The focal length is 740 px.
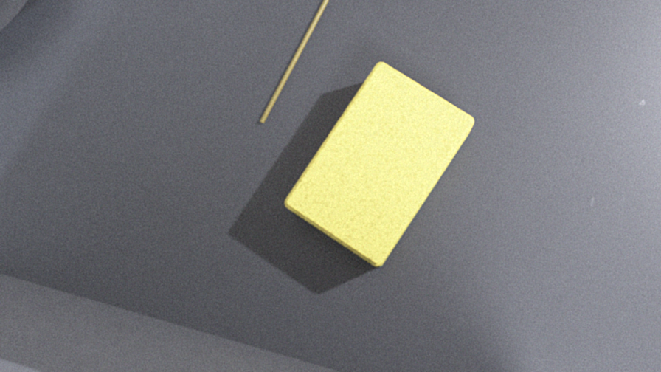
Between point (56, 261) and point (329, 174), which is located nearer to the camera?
point (329, 174)

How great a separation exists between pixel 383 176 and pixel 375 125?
0.031 meters

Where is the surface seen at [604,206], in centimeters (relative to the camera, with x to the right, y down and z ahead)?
(17.0, 1.3, 45.7)

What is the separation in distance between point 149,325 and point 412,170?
0.588ft

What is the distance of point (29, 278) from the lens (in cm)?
48.3

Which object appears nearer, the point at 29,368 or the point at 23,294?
the point at 29,368

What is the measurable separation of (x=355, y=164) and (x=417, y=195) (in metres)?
0.041

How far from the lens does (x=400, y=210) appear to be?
43.5cm

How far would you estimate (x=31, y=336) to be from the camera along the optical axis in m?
0.305

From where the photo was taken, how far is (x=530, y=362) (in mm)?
448

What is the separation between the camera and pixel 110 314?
43.3 cm

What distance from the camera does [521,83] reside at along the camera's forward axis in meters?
0.472

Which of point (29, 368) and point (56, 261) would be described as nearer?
point (29, 368)

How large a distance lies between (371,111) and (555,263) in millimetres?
148

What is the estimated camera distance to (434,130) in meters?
0.439

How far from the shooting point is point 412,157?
438 millimetres

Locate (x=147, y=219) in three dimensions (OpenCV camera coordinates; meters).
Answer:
(-0.120, 0.022, 0.482)

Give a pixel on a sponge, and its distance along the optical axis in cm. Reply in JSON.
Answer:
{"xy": [379, 164], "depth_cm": 43.9}
